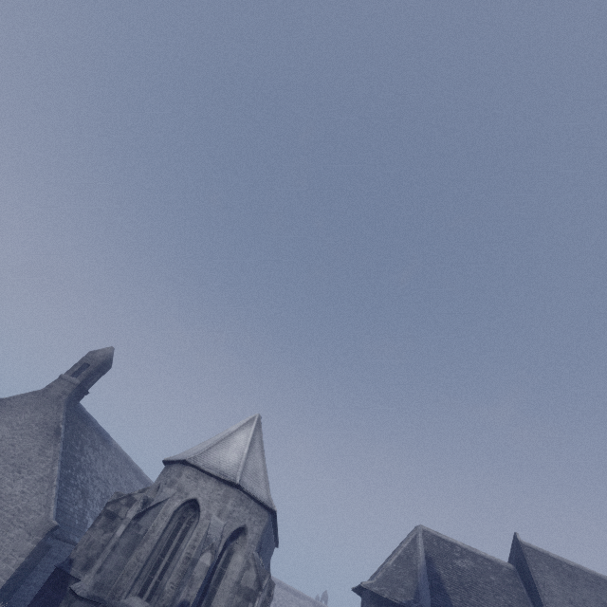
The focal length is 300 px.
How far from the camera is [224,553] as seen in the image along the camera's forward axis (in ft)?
44.6

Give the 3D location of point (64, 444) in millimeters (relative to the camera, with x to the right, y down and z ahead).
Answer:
(-15105, 8919, 19219)

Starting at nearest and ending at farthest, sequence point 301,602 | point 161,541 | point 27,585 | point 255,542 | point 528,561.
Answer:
point 161,541 → point 255,542 → point 27,585 → point 528,561 → point 301,602

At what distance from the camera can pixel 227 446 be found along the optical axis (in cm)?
1655

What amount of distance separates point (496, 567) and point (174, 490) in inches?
791

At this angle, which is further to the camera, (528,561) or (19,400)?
(19,400)

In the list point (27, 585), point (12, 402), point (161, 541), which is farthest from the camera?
point (12, 402)

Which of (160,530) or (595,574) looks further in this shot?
(595,574)

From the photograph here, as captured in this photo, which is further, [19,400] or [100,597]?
[19,400]

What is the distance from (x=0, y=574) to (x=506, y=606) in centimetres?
2525

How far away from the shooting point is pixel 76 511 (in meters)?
18.3

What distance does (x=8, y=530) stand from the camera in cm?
1509

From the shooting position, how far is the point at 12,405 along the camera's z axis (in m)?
19.9

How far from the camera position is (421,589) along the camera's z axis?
16203mm

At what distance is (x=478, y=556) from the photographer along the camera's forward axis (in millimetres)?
19328

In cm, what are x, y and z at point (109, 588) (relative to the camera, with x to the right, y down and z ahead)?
(-736, 1081, 1152)

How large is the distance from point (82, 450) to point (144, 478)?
1550cm

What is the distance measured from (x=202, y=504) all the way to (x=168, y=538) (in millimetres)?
1767

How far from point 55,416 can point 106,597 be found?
12.4 meters

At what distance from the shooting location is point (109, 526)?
1424cm

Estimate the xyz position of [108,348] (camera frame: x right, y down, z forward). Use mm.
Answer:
(-15503, 3583, 24141)

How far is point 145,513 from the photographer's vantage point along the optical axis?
12859 mm

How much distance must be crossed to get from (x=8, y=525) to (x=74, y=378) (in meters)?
8.77
